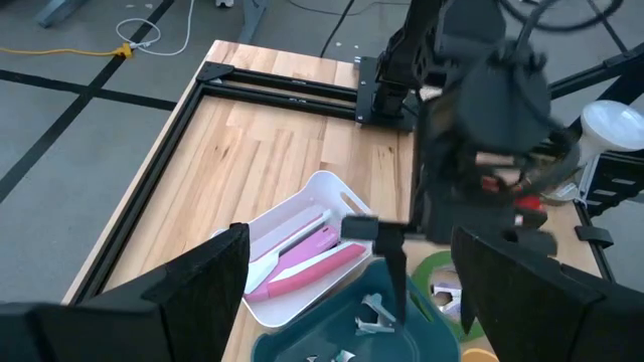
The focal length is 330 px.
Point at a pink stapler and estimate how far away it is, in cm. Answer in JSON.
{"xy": [309, 260], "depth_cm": 43.8}
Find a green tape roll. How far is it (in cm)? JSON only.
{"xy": [439, 259], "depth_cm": 47.7}
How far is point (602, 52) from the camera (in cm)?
267.2
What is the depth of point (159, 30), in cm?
217.9
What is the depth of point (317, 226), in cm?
47.5
